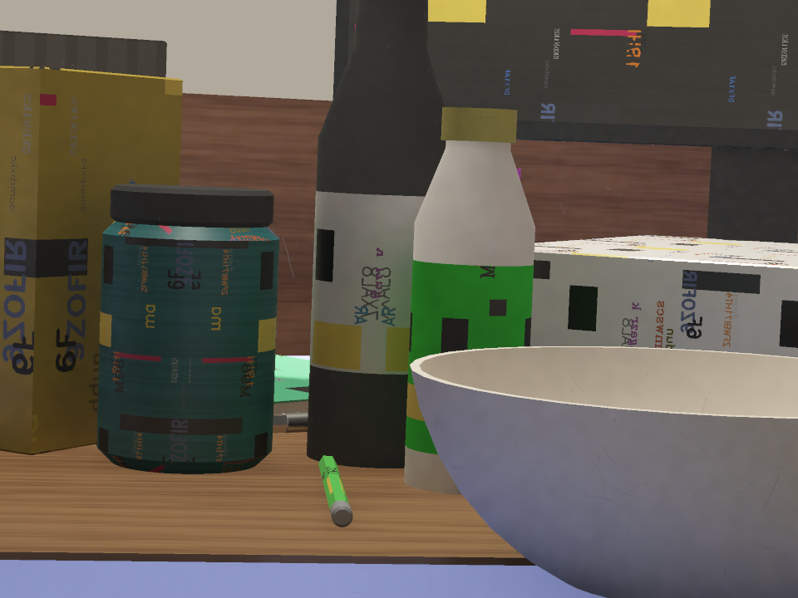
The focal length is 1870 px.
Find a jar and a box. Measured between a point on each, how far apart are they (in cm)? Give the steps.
Jar: pixel (188, 329), depth ≈ 74.7 cm
Box: pixel (61, 233), depth ≈ 79.2 cm
Gap across the image ≈ 7.1 cm
Depth gap = 79.2 - 74.7 = 4.5 cm
Total distance = sqrt(gap across the image^2 + depth gap^2) = sqrt(7.1^2 + 4.5^2) = 8.4 cm
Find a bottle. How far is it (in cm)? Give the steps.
Location: (467, 264)
Edge pixels: (411, 298), (531, 303)
Size in the image = sqrt((531 - 411)^2 + (303 - 298)^2) = 120 px
Real size ≈ 4.7 cm
Depth = focal length * real size / size in the image = 1870 * 4.7 / 120 = 73.2 cm
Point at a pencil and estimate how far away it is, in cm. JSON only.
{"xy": [335, 492], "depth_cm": 69.0}
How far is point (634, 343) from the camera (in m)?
0.824
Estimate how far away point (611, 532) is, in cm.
53.3
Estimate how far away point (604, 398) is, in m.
0.676
